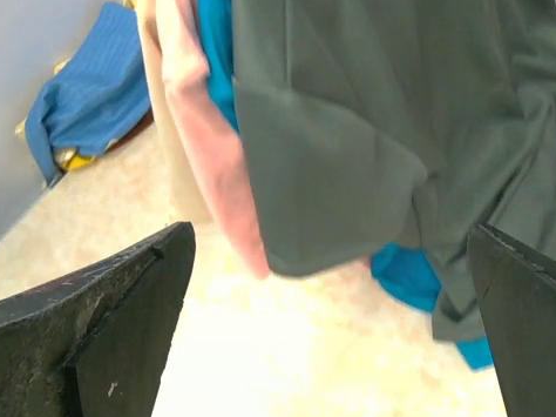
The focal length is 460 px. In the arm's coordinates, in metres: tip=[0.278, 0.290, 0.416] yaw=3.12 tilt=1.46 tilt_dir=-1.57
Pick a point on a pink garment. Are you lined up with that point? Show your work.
Pink garment: pixel (201, 146)
Where the gripper would land, going straight down: (389, 398)
Error right in the picture ≈ -0.093 m
Error up in the picture ≈ 0.101 m
Picture right, in the arm's axes = (cos(yaw), sin(yaw)) = (cos(3.12), sin(3.12)) = (-1.000, 0.022)
Picture up, in the arm's axes = (-sin(yaw), cos(yaw)) = (-0.022, -1.000)
Move = error right × picture right + error up × picture up = -0.093 × (-1.000, 0.022) + 0.101 × (-0.022, -1.000) = (0.091, -0.103) m
Goal = tip + move = (0.278, 0.290) + (0.091, -0.103) = (0.369, 0.187) m
Distance to move = √(0.091² + (-0.103)²) = 0.137 m
Lined up (within 0.02 m)? 0.137 ≥ 0.02, so no
